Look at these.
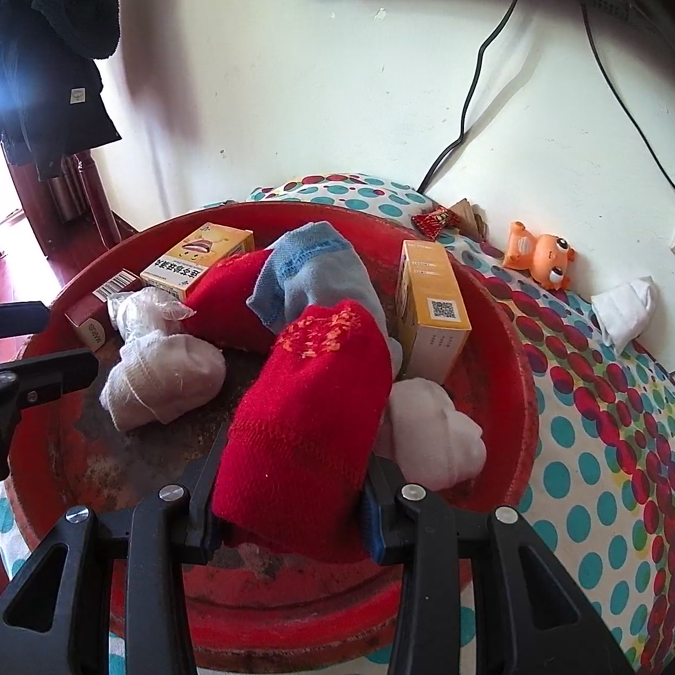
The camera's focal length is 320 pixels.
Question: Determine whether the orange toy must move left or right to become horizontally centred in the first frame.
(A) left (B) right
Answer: (A) left

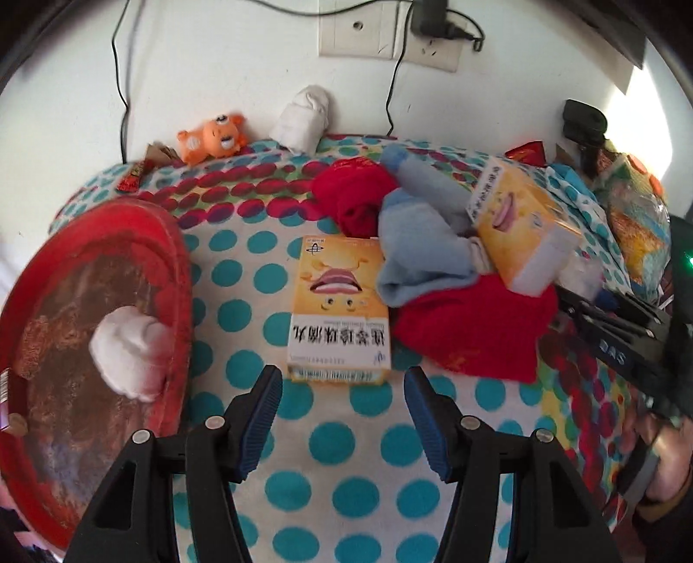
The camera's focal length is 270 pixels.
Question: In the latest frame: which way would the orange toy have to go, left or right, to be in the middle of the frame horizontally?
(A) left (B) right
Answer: (B) right

